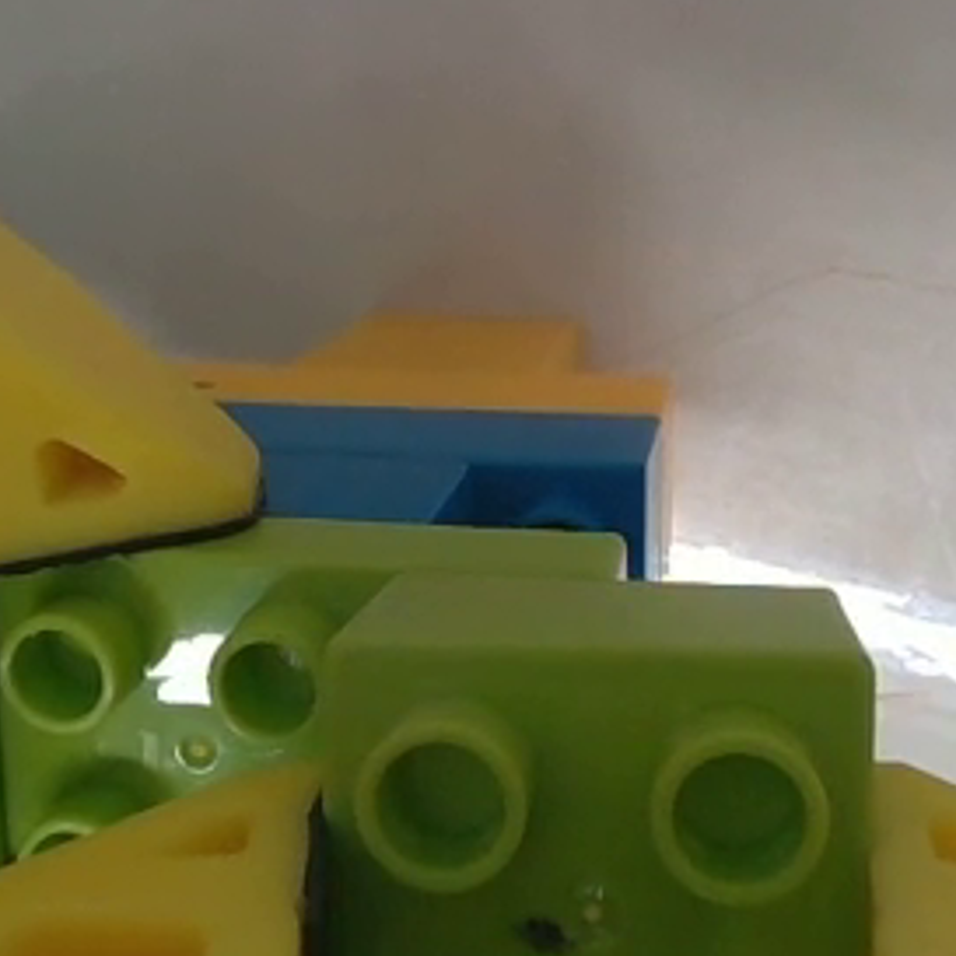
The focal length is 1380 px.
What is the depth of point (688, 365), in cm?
20.0
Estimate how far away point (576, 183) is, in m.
0.197
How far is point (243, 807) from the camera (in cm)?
8.4
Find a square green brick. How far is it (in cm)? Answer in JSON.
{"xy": [597, 796], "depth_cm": 7.9}
